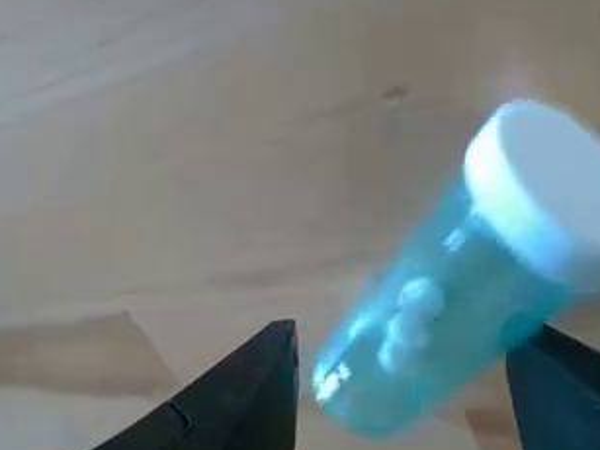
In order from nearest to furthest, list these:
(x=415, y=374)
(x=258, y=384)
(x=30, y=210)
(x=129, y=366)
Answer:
1. (x=258, y=384)
2. (x=415, y=374)
3. (x=30, y=210)
4. (x=129, y=366)

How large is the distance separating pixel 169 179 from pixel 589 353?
78 millimetres

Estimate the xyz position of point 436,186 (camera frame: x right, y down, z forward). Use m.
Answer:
(0.022, -0.006, 0.102)

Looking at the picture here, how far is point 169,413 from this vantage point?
0.235ft

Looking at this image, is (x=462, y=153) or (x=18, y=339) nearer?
(x=462, y=153)

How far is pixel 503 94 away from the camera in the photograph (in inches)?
3.49

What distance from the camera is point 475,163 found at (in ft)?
0.263

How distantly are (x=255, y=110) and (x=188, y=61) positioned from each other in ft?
0.042

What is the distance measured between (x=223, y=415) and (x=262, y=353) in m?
0.020

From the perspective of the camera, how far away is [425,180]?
0.102 m

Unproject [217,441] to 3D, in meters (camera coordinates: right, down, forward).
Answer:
(-0.008, 0.022, 0.064)

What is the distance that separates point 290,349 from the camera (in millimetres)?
93

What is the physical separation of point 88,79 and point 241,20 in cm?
3.3

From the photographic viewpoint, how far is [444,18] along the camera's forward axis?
3.36 inches

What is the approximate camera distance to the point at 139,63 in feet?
0.351

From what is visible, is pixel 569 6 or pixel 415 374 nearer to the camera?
pixel 569 6

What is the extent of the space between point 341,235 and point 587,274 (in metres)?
0.049

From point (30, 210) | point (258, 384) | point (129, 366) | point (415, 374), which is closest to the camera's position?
point (258, 384)

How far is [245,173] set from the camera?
0.114 metres

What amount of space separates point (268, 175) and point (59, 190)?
48mm

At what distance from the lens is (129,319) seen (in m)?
0.153

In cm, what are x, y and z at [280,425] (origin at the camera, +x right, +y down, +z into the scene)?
(-0.3, 2.7, 8.6)
